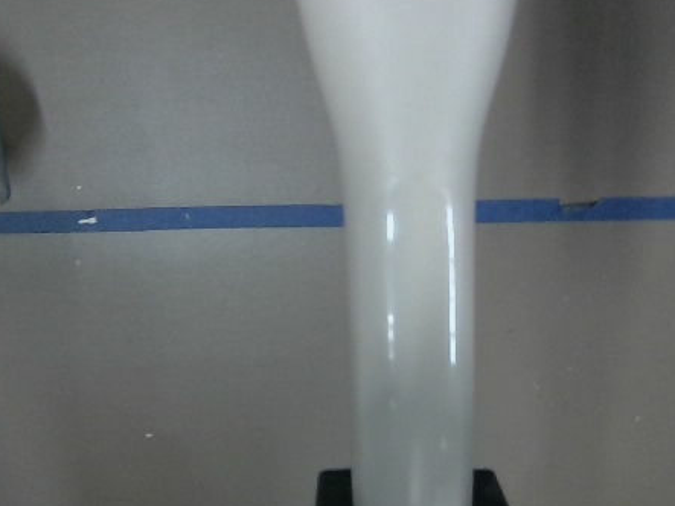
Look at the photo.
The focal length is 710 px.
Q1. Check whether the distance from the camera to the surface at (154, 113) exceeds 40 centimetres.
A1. no

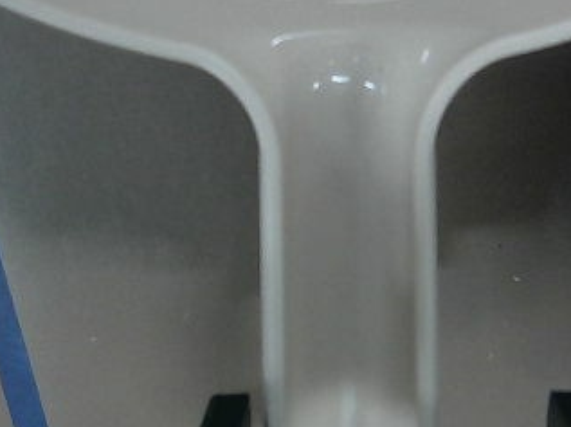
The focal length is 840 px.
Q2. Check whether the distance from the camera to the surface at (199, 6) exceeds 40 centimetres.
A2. no

